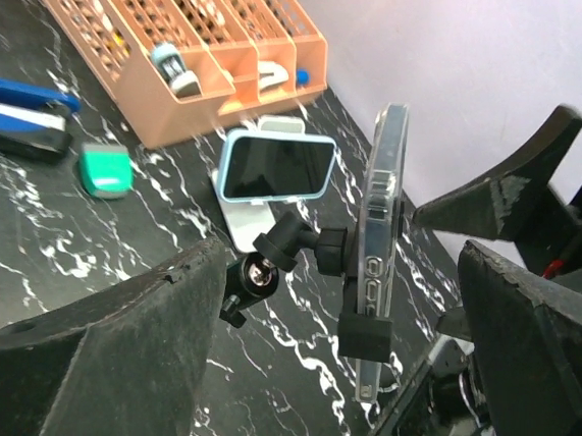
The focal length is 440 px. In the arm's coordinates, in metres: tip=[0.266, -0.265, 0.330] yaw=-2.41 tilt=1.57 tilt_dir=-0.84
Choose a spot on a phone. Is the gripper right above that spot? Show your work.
Phone: at (275, 163)
Where the gripper would land: (79, 417)
Gap right in the image: about 0.084 m
Gap up in the image: about 0.250 m
Image right, in the arm's axes = (cos(yaw), sin(yaw)) = (cos(-2.41), sin(-2.41)) = (-0.744, -0.668)
Image up, in the arm's axes = (-sin(yaw), cos(yaw)) = (0.668, -0.744)
Move = gap right * image right + gap up * image up = 0.084 * (-0.744, -0.668) + 0.250 * (0.668, -0.744) = (0.105, -0.242) m
New position = tip + move = (0.266, -0.265) + (0.105, -0.242) = (0.371, -0.507) m
Distance to move = sqrt(0.105^2 + (-0.242)^2) = 0.264 m
Lined up (within 0.02 m)? 0.264 >= 0.02, so no
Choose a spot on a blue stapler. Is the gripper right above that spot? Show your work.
Blue stapler: at (8, 114)
Where the gripper would land: (79, 417)
Gap right in the image: about -0.148 m
Gap up in the image: about 0.223 m
Image right, in the arm's axes = (cos(yaw), sin(yaw)) = (cos(-2.41), sin(-2.41)) = (-0.744, -0.668)
Image up, in the arm's axes = (-sin(yaw), cos(yaw)) = (0.668, -0.744)
Move = gap right * image right + gap up * image up = -0.148 * (-0.744, -0.668) + 0.223 * (0.668, -0.744) = (0.259, -0.067) m
New position = tip + move = (0.266, -0.265) + (0.259, -0.067) = (0.525, -0.332) m
Distance to move = sqrt(0.259^2 + (-0.067)^2) = 0.268 m
Lined up (within 0.02 m)? 0.268 >= 0.02, so no
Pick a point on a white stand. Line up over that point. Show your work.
White stand: at (249, 217)
Where the gripper would land: (79, 417)
Gap right in the image: about 0.105 m
Gap up in the image: about 0.237 m
Image right, in the arm's axes = (cos(yaw), sin(yaw)) = (cos(-2.41), sin(-2.41)) = (-0.744, -0.668)
Image up, in the arm's axes = (-sin(yaw), cos(yaw)) = (0.668, -0.744)
Move = gap right * image right + gap up * image up = 0.105 * (-0.744, -0.668) + 0.237 * (0.668, -0.744) = (0.080, -0.246) m
New position = tip + move = (0.266, -0.265) + (0.080, -0.246) = (0.346, -0.511) m
Distance to move = sqrt(0.080^2 + (-0.246)^2) = 0.259 m
Lined up already (within 0.02 m)? 0.259 >= 0.02, so no
